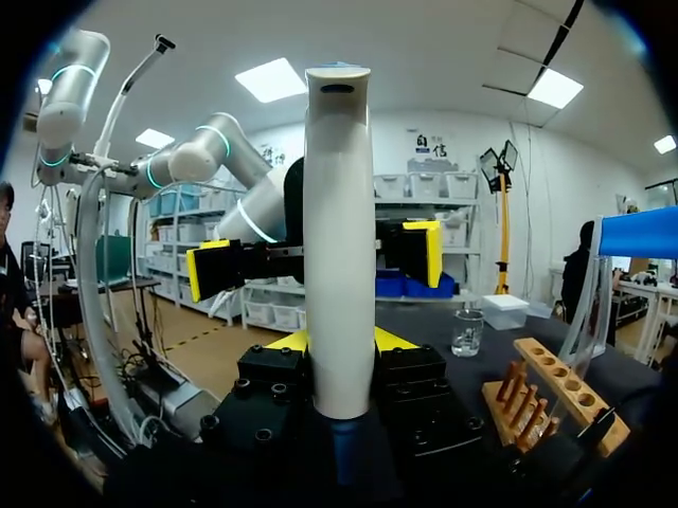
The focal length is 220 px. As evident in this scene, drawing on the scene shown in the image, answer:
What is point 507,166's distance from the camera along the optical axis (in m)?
1.430

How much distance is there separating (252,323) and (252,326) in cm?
14.2

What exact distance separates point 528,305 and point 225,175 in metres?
3.620

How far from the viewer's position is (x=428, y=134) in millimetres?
2241

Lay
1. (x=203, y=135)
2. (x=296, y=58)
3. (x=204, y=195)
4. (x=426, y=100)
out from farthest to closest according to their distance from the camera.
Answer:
(x=204, y=195), (x=426, y=100), (x=296, y=58), (x=203, y=135)

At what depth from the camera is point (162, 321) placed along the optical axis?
2.015 metres

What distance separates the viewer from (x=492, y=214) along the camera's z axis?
6.762ft

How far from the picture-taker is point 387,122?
2357 mm

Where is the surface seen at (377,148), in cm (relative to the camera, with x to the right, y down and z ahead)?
(39.2, -115.5, 239.3)

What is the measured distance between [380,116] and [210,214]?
2.548m

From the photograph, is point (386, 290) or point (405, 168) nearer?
point (386, 290)

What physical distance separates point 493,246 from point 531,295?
859 millimetres

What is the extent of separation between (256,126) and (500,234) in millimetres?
3458

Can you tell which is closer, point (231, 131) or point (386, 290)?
point (231, 131)

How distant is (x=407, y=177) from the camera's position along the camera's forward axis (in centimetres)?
191.4

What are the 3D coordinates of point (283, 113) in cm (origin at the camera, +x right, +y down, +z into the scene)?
(-78.0, -174.1, 244.4)

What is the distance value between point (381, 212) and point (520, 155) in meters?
1.991

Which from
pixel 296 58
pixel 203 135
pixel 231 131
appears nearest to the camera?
pixel 203 135

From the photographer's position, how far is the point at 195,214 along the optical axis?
255.4 cm

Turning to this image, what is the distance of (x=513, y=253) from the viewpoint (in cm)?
201.0

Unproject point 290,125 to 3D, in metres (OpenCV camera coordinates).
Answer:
(-0.726, -1.687, 2.681)

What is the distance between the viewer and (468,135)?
6.945 ft
